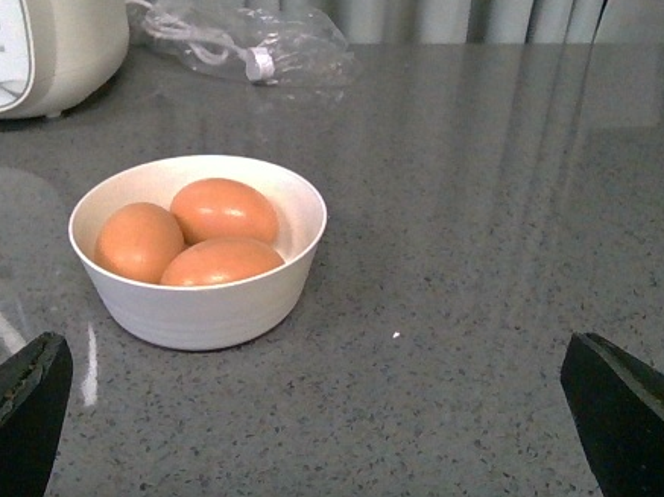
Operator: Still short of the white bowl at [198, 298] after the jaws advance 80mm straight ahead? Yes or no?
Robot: Yes.
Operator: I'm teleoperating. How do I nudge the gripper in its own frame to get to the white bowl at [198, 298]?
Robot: Left: 3.1cm, down: 7.7cm, forward: 11.2cm.
